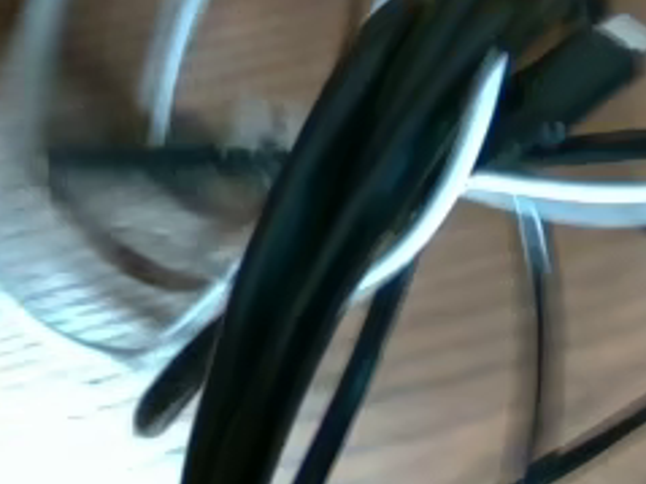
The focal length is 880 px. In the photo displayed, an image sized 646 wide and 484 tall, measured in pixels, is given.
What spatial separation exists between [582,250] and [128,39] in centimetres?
12.2

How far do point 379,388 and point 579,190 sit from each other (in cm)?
6.6

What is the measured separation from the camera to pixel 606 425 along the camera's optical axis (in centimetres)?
24.4

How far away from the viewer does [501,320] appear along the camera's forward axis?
21.8cm

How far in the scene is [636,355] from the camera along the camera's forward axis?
9.47 inches

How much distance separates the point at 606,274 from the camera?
0.747 feet

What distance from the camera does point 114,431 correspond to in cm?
18.4

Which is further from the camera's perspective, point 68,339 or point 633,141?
point 633,141

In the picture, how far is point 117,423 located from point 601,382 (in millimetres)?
127

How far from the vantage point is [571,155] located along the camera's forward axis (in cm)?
21.2

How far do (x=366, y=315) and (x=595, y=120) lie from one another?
0.070 m

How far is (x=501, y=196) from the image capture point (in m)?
0.207

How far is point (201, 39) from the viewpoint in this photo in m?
0.167

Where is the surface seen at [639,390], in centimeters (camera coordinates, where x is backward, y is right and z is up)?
(-24.5, 8.2, -3.9)

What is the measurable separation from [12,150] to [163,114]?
30 millimetres

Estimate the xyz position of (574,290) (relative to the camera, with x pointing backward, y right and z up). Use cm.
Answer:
(-22.5, 6.0, -1.2)

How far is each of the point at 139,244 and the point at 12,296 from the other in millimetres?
27

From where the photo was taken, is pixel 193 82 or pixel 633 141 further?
pixel 633 141

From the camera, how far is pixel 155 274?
0.581ft

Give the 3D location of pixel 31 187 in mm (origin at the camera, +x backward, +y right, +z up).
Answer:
(-161, -56, 10)
